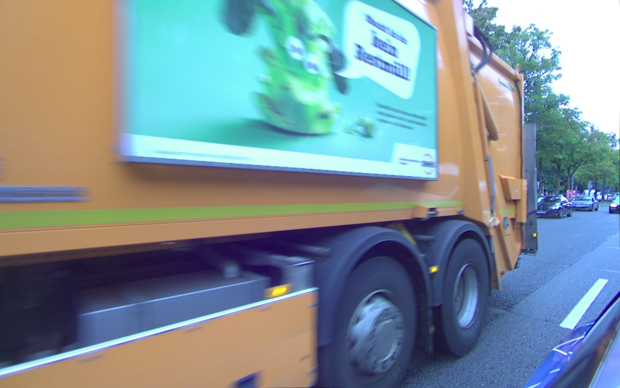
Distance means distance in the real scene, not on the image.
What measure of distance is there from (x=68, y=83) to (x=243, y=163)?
61 cm

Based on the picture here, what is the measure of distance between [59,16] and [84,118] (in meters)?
0.38

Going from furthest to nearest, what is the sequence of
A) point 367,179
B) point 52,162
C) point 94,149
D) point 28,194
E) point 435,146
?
point 435,146 → point 367,179 → point 94,149 → point 28,194 → point 52,162

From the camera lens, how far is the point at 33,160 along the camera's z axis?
1.01 m

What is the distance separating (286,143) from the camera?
150 cm

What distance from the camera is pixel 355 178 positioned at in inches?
74.2

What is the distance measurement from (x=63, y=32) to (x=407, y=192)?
2286 mm

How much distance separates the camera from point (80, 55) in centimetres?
102

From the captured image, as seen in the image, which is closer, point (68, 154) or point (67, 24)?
point (67, 24)

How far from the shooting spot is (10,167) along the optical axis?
106 centimetres

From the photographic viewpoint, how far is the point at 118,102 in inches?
41.7

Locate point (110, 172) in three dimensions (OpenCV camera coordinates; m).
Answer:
(-0.74, -0.06, 1.22)

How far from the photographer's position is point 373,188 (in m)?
2.16

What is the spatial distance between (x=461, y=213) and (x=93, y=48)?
3.38 metres

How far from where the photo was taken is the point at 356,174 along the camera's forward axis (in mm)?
2042

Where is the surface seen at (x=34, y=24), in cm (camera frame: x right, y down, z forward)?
(-91, -53, 107)

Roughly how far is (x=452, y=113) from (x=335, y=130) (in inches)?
63.8

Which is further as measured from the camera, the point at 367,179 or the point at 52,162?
the point at 367,179

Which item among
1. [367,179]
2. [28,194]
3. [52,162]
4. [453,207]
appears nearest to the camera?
[52,162]

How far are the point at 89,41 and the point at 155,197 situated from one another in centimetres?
57

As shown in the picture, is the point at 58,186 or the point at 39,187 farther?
the point at 58,186

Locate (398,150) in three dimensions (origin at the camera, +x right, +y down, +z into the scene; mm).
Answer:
(630, -260, 2175)

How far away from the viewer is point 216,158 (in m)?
1.20
